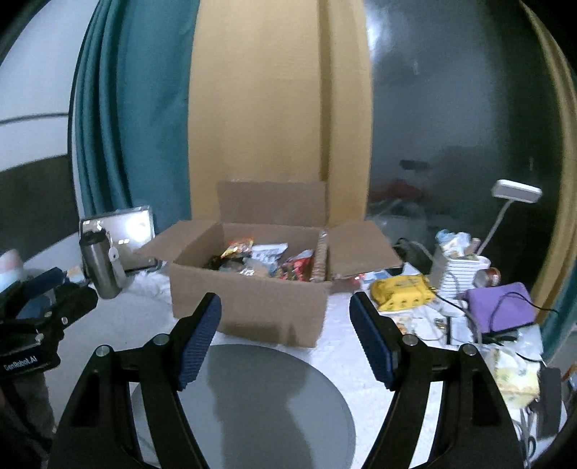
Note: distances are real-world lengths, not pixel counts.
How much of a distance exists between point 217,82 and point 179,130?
0.18 metres

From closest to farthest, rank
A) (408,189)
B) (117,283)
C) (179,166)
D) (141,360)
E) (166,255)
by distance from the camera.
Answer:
(141,360), (166,255), (117,283), (179,166), (408,189)

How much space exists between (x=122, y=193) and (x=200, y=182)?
0.28 metres

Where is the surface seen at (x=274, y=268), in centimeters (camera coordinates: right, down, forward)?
(-2.4, 7.0, 49.1)

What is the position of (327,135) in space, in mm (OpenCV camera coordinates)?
(89, -217, 435)

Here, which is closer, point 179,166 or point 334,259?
point 334,259

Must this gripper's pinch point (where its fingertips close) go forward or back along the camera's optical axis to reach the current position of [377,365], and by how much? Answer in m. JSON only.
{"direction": "back", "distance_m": 0.057}

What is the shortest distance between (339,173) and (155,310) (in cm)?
49.2

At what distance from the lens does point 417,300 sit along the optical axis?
0.38m

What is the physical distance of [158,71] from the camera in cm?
39.9

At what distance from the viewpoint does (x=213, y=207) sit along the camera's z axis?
21.57 inches

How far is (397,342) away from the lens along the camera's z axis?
7.1 cm

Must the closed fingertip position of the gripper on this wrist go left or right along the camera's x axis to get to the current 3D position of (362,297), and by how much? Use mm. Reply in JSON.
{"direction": "right", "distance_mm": 37}

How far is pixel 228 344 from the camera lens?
34.7cm

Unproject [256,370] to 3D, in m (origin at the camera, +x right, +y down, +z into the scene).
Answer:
(-0.045, 0.208, 0.300)

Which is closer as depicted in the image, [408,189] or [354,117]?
[354,117]

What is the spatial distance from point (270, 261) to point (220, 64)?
480 mm

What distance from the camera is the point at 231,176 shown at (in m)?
0.51

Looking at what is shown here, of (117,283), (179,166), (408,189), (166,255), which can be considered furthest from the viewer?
(408,189)

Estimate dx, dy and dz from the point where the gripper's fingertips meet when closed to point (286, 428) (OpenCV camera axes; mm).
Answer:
(0, 210, 79)

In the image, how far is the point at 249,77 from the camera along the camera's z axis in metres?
0.40

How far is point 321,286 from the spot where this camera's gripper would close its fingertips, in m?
0.20

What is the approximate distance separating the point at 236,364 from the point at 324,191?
0.39 m

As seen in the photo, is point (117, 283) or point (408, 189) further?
point (408, 189)

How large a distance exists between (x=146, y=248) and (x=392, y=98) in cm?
77.5

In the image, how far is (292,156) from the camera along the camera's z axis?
51.4 cm

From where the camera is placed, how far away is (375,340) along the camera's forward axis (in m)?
0.08
